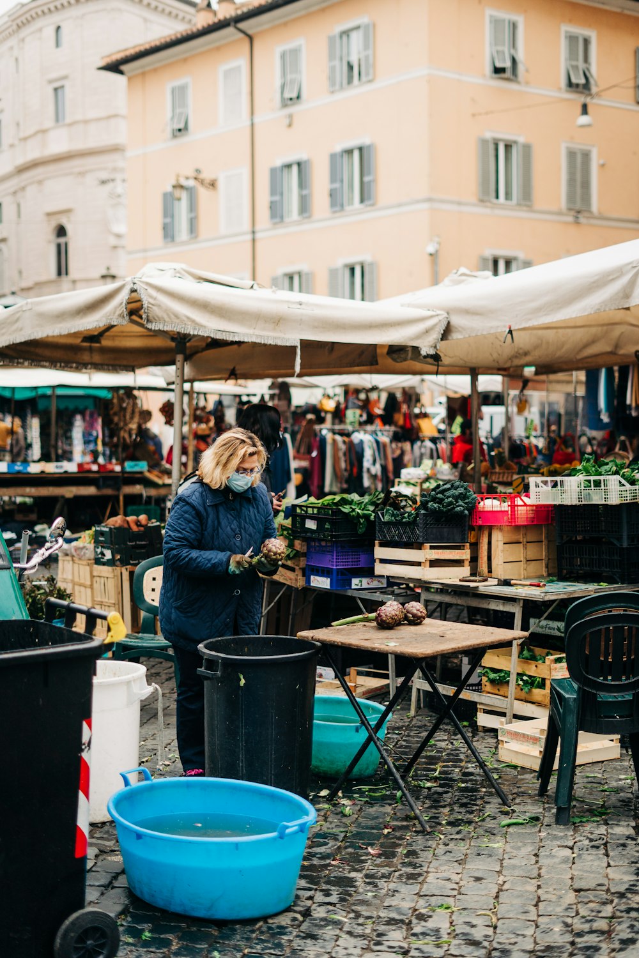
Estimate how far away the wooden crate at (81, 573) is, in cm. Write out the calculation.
Edge pixels: (82, 558), (83, 586)
Physical size ~ 23.0 cm
Size in the image = sqrt((83 - 82)**2 + (586 - 558)**2) = 28 px
Focal length ~ 1070 px
Depth = focal length * physical size / size in the image = 1070 * 23.0 / 28 = 878.9 cm
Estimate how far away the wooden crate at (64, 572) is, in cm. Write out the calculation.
Edge pixels: (68, 554), (66, 589)
Physical size ~ 30.5 cm
Size in the image = sqrt((68 - 66)**2 + (589 - 554)**2) = 35 px
Depth = focal length * physical size / size in the image = 1070 * 30.5 / 35 = 932.4 cm
